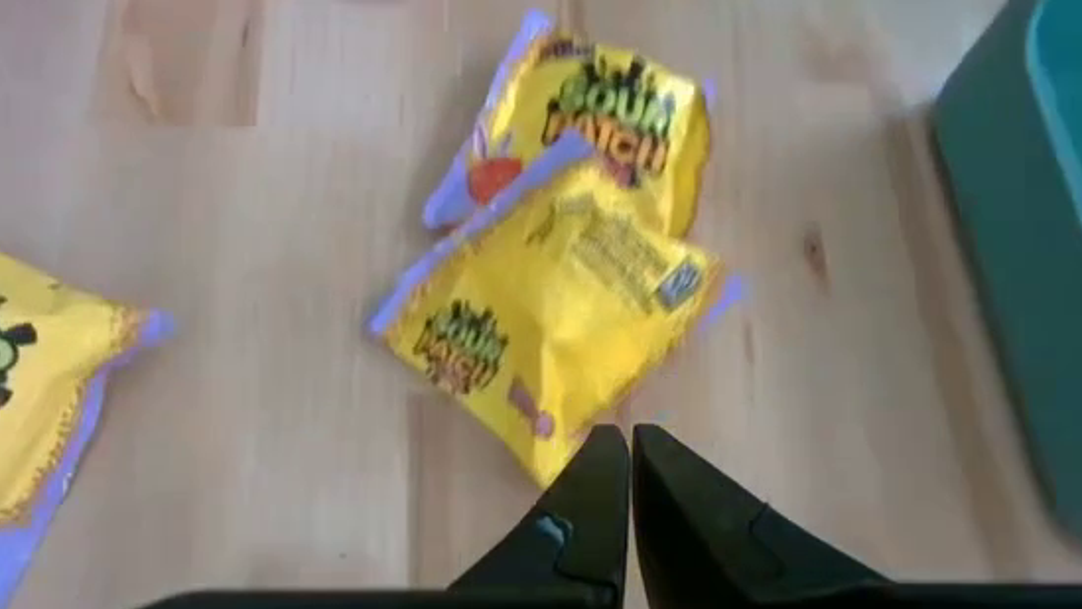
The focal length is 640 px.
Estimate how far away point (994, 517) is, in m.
0.191
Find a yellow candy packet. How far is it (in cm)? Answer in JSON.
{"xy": [550, 302], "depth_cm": 16.0}
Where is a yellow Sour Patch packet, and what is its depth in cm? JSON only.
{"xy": [42, 334], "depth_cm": 13.5}
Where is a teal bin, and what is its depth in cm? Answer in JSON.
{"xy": [1077, 101], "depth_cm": 24.4}
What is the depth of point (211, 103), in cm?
18.3
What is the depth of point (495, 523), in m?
0.164
